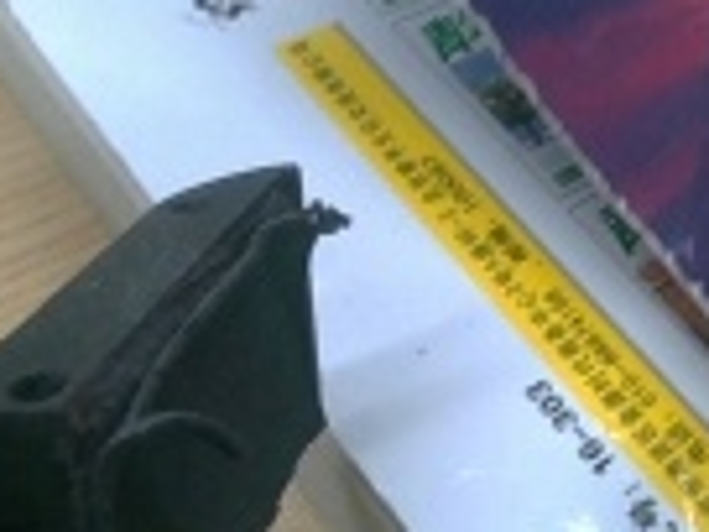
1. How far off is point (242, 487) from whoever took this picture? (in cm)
8.8 centimeters
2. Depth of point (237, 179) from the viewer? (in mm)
94 millimeters
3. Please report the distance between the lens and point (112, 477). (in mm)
70 millimeters
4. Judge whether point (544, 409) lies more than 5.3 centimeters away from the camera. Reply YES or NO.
YES
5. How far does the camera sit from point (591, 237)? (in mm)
133 millimeters
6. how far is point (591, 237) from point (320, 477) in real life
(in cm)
4.1 centimeters
